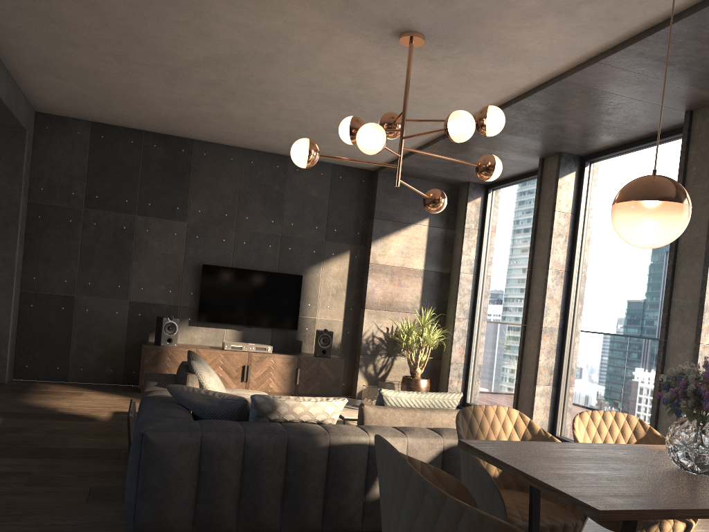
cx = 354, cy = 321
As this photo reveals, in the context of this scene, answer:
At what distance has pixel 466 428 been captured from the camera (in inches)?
107

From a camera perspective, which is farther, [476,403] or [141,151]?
[476,403]

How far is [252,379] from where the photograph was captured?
732 centimetres

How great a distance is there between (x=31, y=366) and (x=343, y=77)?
4.88 metres

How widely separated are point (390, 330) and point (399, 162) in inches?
168

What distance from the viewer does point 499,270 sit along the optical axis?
774cm

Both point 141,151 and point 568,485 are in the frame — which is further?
point 141,151

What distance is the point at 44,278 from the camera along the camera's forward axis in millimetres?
7028

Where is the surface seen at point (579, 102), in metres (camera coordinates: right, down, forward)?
(1.78, -1.74, 4.83)

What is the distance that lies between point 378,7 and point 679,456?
304cm

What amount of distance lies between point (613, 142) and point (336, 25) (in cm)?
312

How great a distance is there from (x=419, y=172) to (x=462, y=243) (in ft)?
3.63

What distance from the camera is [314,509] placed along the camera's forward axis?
3.02m

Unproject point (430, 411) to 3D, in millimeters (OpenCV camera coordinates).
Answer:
(436, 512, 3520)

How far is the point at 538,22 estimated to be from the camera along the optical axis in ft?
12.2

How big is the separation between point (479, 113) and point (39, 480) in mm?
3523

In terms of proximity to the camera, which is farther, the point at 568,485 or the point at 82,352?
the point at 82,352

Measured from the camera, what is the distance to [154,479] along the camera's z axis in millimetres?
2765

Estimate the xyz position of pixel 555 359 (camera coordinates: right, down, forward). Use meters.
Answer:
(2.10, 0.39, 6.38)

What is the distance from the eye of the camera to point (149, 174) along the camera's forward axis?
732 cm

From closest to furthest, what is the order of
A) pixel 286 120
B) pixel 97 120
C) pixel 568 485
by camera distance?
pixel 568 485 → pixel 286 120 → pixel 97 120

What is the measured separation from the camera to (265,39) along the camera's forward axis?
4.36 m

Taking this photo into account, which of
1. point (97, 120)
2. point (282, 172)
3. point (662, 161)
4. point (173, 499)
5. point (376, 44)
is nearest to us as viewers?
point (173, 499)
